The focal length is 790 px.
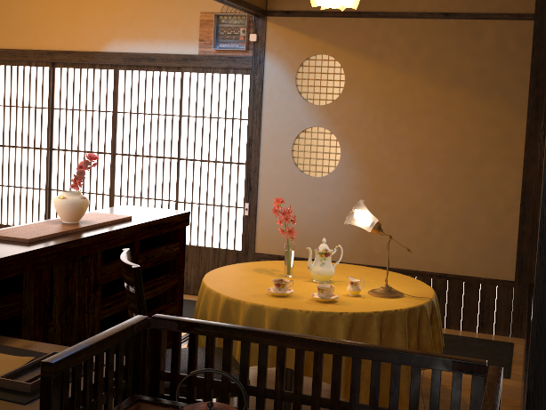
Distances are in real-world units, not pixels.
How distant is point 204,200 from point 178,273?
372cm

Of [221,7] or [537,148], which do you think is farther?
[221,7]

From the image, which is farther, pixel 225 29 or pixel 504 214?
pixel 225 29

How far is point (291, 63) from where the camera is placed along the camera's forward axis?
257 inches

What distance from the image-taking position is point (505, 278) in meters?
6.14

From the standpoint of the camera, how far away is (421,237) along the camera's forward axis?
6309 millimetres

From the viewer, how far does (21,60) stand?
7333mm

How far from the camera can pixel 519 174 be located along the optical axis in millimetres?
6024

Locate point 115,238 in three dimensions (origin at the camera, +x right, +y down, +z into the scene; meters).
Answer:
(-0.85, 0.18, 4.27)

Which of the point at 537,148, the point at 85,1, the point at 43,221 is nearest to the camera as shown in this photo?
the point at 43,221

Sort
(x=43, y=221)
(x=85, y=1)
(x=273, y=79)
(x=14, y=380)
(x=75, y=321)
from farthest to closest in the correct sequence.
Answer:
(x=85, y=1), (x=273, y=79), (x=43, y=221), (x=75, y=321), (x=14, y=380)

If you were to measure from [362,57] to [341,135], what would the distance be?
655 millimetres

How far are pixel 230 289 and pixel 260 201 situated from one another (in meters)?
2.55

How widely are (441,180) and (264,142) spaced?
151 centimetres

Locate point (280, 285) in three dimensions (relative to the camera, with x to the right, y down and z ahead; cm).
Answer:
(4, 41, 412)

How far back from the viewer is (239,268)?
480 cm

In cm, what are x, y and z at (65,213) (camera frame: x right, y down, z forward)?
(-111, 5, 424)

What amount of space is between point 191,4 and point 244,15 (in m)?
0.50

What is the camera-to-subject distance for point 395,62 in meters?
6.24

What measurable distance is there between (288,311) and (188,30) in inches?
143

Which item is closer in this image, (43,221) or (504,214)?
(43,221)

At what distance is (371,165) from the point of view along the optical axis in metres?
6.38

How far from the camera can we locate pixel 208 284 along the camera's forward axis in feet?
14.2
